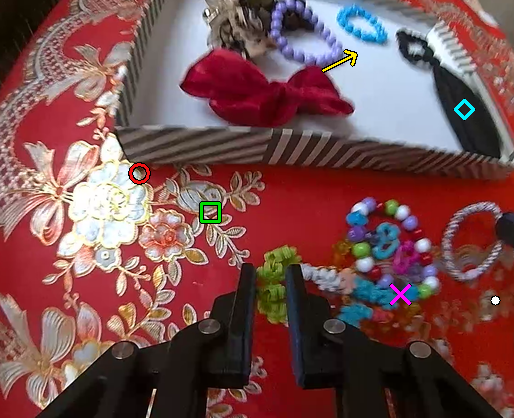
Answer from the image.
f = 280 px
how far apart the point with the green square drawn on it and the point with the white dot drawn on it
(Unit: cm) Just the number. 23.5
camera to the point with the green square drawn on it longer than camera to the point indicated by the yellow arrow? No.
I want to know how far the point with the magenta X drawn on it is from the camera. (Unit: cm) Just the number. 14.7
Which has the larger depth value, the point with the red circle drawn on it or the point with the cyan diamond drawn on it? point with the cyan diamond drawn on it
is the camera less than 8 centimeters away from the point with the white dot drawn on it No.
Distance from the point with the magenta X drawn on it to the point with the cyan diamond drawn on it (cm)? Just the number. 18.0
